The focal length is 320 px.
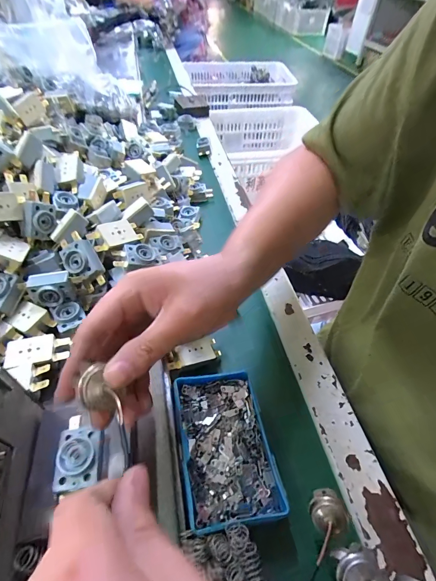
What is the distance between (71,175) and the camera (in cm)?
36.9

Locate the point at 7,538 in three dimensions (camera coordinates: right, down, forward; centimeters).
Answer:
(-11.7, 13.8, 17.0)

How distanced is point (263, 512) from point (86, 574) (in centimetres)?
18.8

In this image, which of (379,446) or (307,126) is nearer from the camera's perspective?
(379,446)

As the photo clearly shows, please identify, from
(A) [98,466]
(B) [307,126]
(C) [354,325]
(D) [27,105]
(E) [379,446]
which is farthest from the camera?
(B) [307,126]

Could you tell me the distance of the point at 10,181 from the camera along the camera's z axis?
1.059 feet

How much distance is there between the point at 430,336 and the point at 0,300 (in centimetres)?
36.7

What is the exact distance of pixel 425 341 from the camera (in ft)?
0.857

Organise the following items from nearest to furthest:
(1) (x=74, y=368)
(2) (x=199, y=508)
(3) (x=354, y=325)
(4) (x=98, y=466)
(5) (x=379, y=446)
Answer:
1. (1) (x=74, y=368)
2. (4) (x=98, y=466)
3. (2) (x=199, y=508)
4. (5) (x=379, y=446)
5. (3) (x=354, y=325)

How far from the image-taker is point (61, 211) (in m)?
0.345

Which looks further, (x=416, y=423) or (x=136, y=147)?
(x=136, y=147)

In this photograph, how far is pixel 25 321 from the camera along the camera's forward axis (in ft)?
0.946

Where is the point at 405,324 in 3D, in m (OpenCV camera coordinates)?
(0.156, 0.028, 0.273)

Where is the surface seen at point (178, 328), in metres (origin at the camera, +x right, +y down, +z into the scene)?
(-0.024, 0.023, 0.192)

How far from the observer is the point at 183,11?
1.926 m

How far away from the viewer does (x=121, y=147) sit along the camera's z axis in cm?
48.5

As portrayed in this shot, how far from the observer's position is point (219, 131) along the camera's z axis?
130.3cm

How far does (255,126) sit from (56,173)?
1130mm

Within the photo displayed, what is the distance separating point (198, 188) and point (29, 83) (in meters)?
0.291

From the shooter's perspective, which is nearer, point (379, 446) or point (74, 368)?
point (74, 368)

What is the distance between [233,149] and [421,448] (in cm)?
128.2

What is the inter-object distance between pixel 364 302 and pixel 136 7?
2.044m

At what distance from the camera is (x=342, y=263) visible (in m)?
0.629
